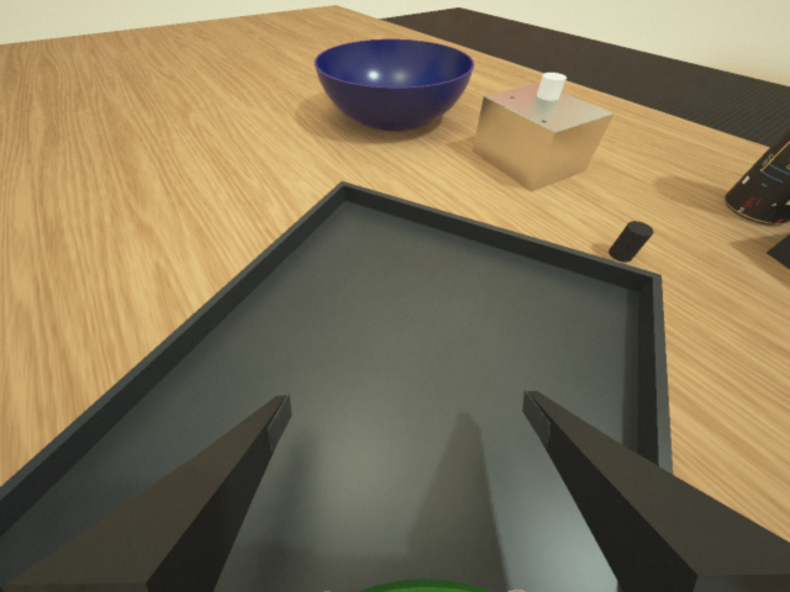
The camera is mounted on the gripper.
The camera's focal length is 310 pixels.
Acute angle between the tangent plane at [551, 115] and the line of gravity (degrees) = 89
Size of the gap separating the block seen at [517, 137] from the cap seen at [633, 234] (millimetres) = 95
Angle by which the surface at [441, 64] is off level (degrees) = 68
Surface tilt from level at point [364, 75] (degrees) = 53
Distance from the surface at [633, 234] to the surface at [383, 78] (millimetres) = 403
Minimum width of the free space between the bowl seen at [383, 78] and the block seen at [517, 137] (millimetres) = 38
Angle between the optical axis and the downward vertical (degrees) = 39
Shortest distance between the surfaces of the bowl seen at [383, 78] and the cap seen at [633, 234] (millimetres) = 229
